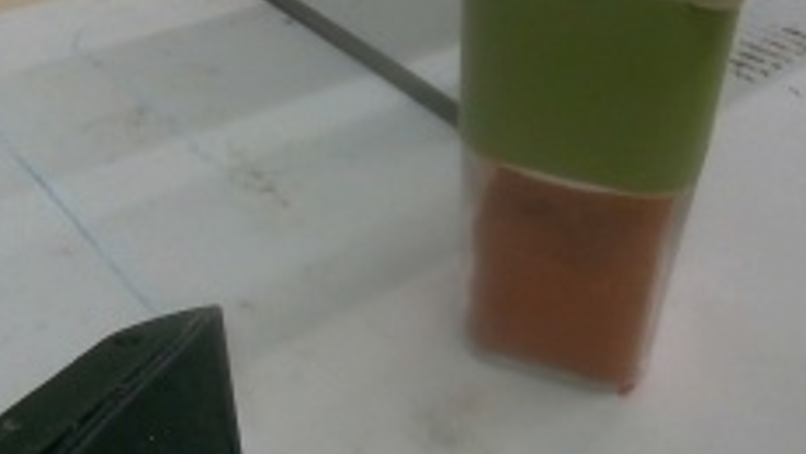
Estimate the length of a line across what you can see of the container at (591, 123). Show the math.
Physical span ≈ 5.7 cm
Edge pixels: (463, 85), (707, 146)
Span in the image = √((707 − 463)² + (146 − 85)²) = 252 px
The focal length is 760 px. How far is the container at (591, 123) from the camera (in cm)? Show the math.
Distance = focal length × physical span ÷ span in the image = 760 × 5.7 ÷ 252 = 17.2 cm
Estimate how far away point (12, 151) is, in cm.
29.4
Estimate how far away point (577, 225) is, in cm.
18.7
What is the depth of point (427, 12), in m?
0.404
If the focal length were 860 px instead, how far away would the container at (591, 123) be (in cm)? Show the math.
Distance = focal length × physical span ÷ span in the image = 860 × 5.7 ÷ 252 = 19.5 cm
